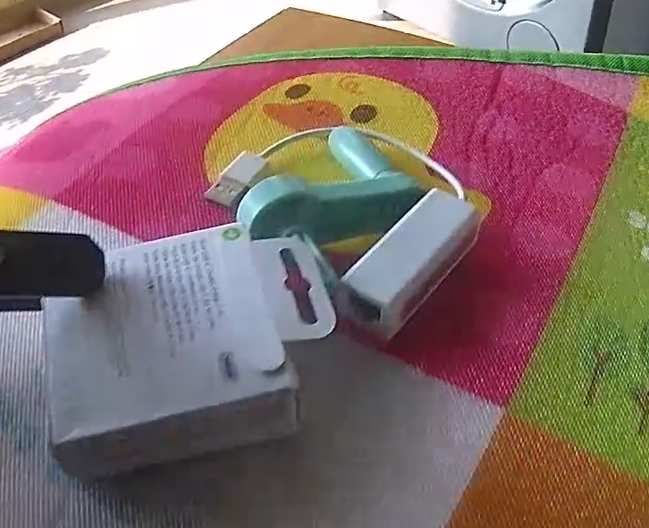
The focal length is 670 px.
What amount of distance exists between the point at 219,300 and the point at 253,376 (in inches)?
1.09

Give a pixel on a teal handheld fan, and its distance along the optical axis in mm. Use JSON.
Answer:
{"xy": [334, 198], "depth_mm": 224}

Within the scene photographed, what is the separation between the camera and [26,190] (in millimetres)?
270

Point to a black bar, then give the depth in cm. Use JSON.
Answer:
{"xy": [12, 270], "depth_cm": 14.9}

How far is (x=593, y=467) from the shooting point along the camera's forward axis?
182mm

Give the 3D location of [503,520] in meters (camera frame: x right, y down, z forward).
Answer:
(0.051, 0.069, 0.170)

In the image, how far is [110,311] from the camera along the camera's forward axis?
0.18 meters

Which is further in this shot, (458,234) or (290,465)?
(458,234)

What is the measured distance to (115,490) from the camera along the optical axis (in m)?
0.17

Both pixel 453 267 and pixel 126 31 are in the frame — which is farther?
pixel 126 31

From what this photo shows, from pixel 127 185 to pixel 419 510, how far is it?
173mm

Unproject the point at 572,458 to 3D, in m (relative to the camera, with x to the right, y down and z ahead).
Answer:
(0.075, 0.055, 0.184)

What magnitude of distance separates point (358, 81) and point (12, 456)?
0.23 metres

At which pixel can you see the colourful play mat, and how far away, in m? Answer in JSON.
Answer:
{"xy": [574, 360], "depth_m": 0.210}

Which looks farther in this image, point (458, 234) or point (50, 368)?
point (458, 234)

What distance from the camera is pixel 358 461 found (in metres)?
0.18

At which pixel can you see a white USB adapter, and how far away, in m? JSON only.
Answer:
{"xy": [404, 270], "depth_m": 0.205}

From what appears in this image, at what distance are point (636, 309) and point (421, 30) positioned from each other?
143.9cm

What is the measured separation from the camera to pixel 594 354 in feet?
0.69

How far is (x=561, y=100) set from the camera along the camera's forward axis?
1.044 feet

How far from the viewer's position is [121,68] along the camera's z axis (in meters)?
1.50

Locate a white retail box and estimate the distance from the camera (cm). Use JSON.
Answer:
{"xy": [172, 350], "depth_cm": 17.3}
